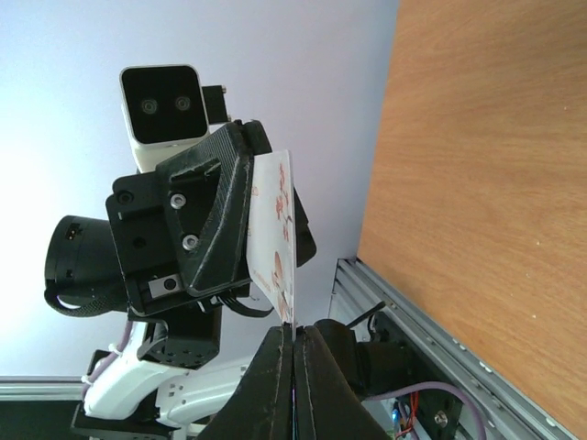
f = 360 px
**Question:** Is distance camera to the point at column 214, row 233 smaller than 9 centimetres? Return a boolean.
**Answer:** false

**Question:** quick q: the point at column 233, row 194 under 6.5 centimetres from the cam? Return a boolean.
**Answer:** false

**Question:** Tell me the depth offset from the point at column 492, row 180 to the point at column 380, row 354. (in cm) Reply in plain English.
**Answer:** The point at column 380, row 354 is 7.6 centimetres farther back.

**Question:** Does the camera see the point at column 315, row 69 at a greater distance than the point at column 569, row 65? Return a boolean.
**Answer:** true

